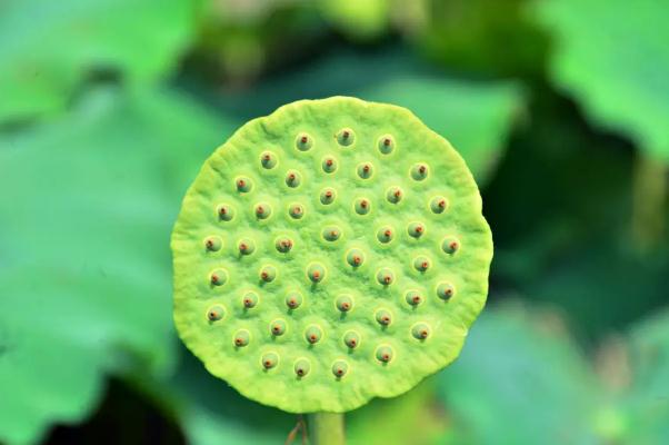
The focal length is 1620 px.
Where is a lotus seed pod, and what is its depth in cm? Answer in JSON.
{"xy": [325, 266], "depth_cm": 49.3}
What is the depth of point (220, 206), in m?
0.487
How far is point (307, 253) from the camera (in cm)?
49.3
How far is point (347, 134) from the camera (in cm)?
48.8
